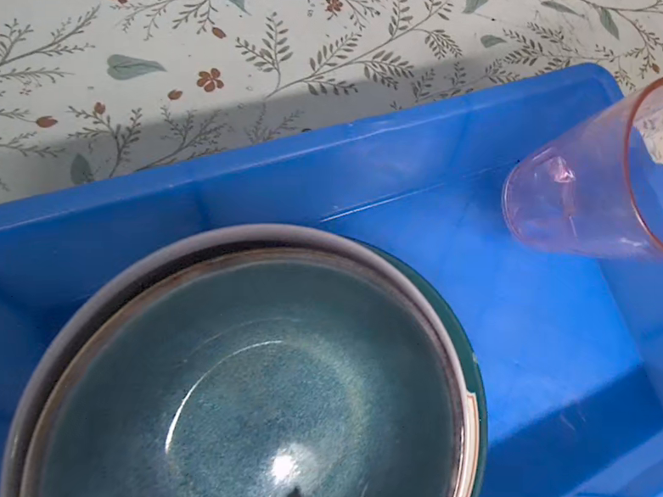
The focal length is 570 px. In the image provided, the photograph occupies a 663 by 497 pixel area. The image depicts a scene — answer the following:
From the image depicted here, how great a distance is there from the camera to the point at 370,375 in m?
0.274

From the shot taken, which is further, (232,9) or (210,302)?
(232,9)

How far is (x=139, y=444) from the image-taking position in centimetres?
26.0

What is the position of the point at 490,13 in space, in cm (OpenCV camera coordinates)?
(13.2, -18.8, 46.5)

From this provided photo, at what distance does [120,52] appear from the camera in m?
0.430

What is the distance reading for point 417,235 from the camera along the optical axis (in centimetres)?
39.5

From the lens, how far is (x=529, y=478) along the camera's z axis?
348 mm

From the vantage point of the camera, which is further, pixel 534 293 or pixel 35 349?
pixel 534 293

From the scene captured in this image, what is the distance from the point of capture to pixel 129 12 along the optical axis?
1.441ft

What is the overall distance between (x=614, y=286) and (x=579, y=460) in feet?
0.383

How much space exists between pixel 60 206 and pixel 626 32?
0.448 m

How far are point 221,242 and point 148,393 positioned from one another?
63mm

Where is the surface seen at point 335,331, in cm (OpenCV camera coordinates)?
(0.5, 3.4, 27.1)

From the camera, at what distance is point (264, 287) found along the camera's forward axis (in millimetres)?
248

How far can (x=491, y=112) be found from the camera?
1.080 ft

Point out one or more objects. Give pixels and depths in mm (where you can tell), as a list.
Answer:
- lilac bowl [29, 415]: 223 mm
- plastic bin [632, 410]: 362 mm
- pink tumbler [606, 190]
- dark-blue bowl [251, 410]: 279 mm

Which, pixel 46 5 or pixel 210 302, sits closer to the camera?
pixel 210 302

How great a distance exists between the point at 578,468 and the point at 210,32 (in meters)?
0.374
